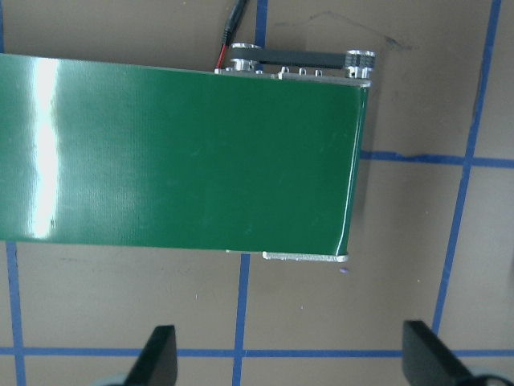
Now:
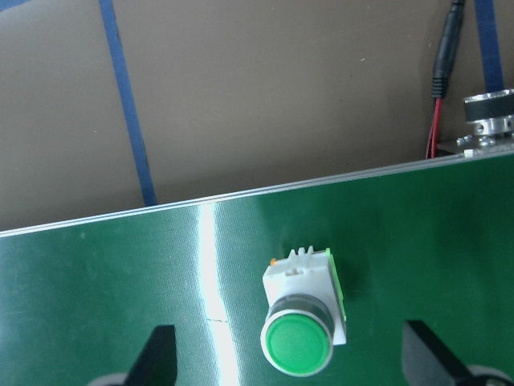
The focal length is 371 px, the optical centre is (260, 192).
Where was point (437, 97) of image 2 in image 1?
[223, 43]
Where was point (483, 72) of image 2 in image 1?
[255, 37]
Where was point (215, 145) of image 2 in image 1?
[64, 30]
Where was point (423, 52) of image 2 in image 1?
[222, 11]
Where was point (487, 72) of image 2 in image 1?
[257, 38]
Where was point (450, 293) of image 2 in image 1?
[192, 152]
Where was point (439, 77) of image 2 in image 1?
[227, 31]
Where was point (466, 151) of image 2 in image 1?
[216, 69]
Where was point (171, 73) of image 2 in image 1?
out of view
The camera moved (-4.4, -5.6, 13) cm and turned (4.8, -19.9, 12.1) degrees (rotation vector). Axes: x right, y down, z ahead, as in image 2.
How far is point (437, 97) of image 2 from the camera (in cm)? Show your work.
Match in image 1: (223, 43)
Lens distortion: small
With the camera's turn undone = (223, 43) rotated by (-4.8, 19.9, -12.1) degrees = (325, 74)
Parallax in x = 325 − 437 = -112 px
Pixels from centre = 325 − 260 = 65 px
Depth = (focal length × move right − pixels from centre × move ahead) ÷ parallax = (371 × (-4.4) − 65 × 13) ÷ (-112) = (-1632.4 − 845) ÷ (-112) = -2477.4 ÷ (-112) = 22.1 cm
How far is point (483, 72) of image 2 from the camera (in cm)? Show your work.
Match in image 1: (255, 37)
Lens distortion: small
With the camera's turn undone = (255, 37) rotated by (-4.8, 19.9, -12.1) degrees = (355, 58)
Parallax in x = 355 − 483 = -128 px
Pixels from centre = 355 − 260 = 95 px
Depth = (focal length × move right − pixels from centre × move ahead) ÷ parallax = (371 × (-4.4) − 95 × 13) ÷ (-128) = (-1632.4 − 1235) ÷ (-128) = -2867.4 ÷ (-128) = 22.4 cm
